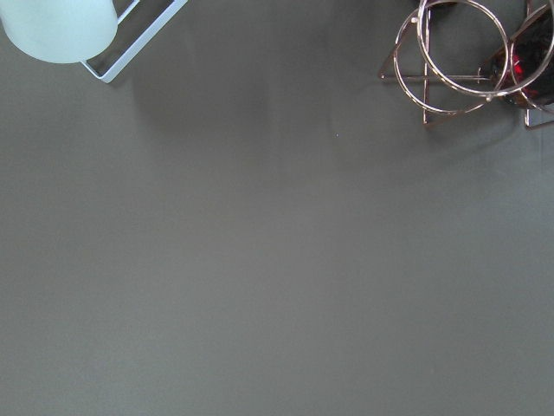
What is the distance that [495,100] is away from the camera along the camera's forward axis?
0.362 metres

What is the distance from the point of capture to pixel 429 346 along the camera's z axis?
1.230ft

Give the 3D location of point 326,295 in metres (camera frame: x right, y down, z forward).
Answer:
(0.046, 0.079, 0.377)

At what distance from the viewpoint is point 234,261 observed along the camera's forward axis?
37.9cm

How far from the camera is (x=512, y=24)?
0.358m

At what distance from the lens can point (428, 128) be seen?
36.6 cm

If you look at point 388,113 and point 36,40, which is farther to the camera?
point 388,113

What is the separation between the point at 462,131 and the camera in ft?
1.197

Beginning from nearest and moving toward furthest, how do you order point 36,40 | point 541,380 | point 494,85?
point 36,40 → point 494,85 → point 541,380

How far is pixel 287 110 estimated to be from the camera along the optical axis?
1.216ft

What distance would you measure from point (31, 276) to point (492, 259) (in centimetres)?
43.5

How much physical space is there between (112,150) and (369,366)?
315 millimetres

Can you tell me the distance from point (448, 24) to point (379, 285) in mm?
244

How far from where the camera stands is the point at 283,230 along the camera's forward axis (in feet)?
1.232

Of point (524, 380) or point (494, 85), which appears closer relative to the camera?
point (494, 85)

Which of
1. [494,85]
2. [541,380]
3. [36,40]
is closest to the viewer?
[36,40]

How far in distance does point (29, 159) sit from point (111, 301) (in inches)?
6.12

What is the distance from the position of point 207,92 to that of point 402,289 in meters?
0.257

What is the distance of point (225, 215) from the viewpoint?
1.239 feet

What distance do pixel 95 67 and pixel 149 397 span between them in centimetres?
31.7

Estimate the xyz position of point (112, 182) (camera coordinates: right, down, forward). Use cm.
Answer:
(-15.6, -2.6, 38.1)

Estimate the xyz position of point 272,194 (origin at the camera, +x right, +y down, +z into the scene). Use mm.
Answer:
(-5, -15, 375)
